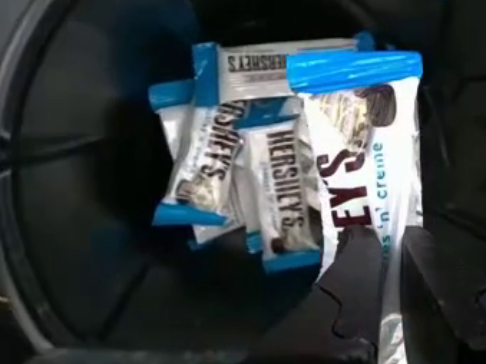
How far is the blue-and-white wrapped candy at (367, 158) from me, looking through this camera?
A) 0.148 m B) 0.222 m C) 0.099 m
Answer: C)
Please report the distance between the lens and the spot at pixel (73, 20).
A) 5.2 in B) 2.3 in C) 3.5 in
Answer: A)
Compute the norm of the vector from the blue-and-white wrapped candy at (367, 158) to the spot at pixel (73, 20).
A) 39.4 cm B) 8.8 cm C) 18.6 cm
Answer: B)
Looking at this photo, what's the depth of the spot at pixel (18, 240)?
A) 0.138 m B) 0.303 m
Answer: A)
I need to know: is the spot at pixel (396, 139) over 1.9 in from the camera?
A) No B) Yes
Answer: B)
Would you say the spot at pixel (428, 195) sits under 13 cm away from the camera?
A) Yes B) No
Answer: B)
